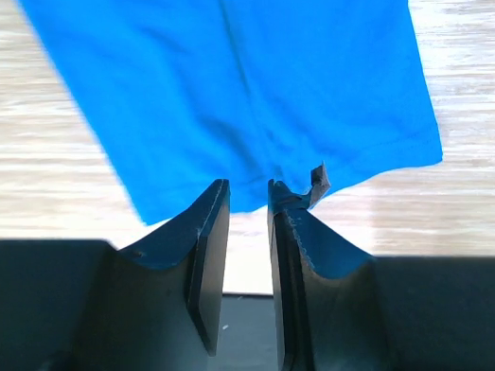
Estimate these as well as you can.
Measured left/right from the fingertips, the cloth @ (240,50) sits 0.6 cm left.
The gripper's remaining advance to be level with the cloth is 10.3 cm.
